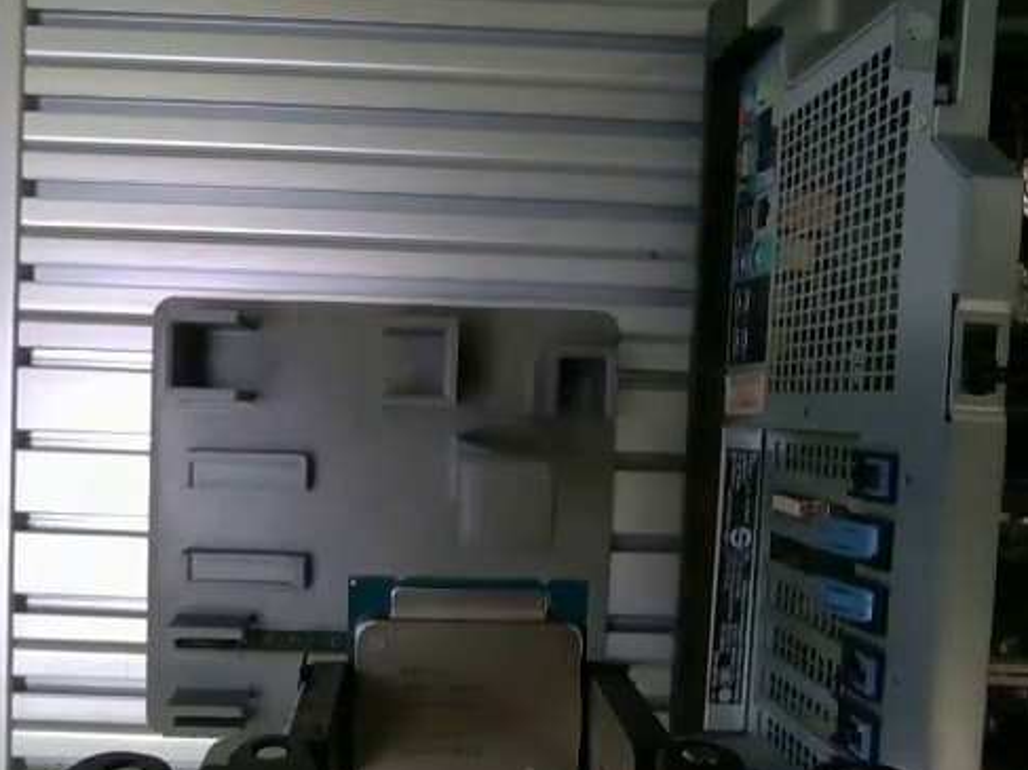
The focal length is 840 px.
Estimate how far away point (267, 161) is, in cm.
39.3
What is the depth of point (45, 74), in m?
0.390
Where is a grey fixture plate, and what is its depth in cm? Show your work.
Pixel: (357, 431)
Edge pixels: (152, 516), (610, 527)
Size in the image = sqrt((610 - 152)^2 + (527 - 516)^2) = 458 px
Physical size ≈ 21.6 cm
Depth = focal length * physical size / size in the image = 840 * 21.6 / 458 = 39.6 cm
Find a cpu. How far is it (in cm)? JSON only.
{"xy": [467, 697], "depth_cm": 15.5}
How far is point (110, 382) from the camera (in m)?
0.397
